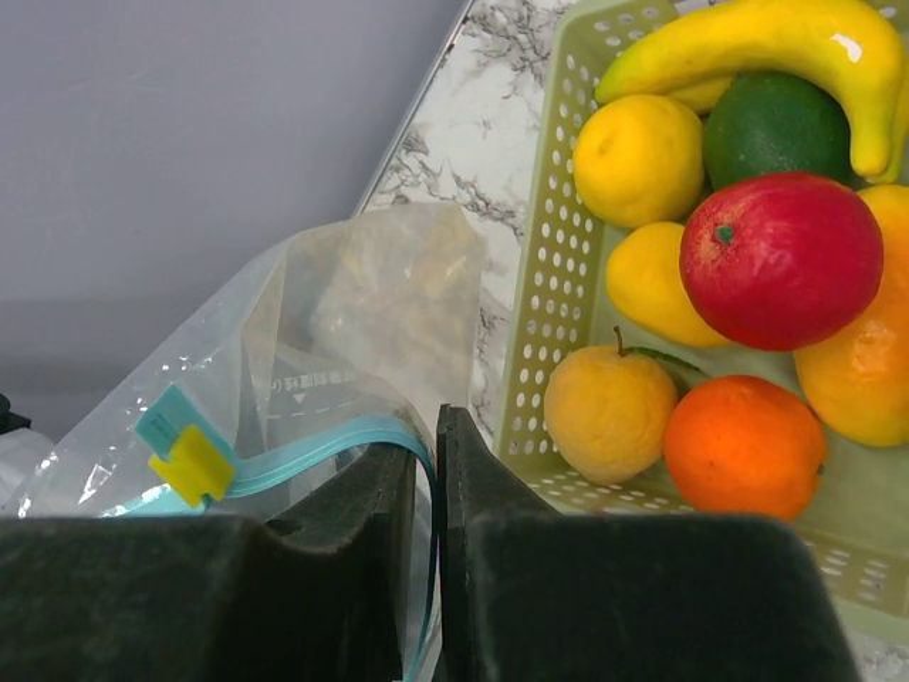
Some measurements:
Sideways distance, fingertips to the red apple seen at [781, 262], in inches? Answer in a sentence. The arm's lateral step to align the jaws with the red apple seen at [781, 262] is 5.1 in right.
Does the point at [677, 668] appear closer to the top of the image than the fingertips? No.
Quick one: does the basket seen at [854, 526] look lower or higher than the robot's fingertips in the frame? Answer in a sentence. The basket seen at [854, 526] is lower in the frame.
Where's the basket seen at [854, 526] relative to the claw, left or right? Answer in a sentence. In this image, the basket seen at [854, 526] sits on the gripper's right.
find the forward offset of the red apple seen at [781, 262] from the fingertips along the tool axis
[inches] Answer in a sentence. The axial distance from the jaws to the red apple seen at [781, 262] is 3.1 in.
